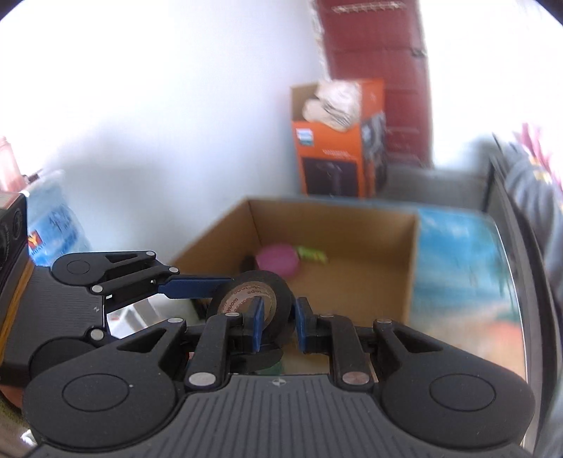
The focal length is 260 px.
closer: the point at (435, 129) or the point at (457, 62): point at (457, 62)
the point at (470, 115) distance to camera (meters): 1.31
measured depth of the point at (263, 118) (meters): 1.29
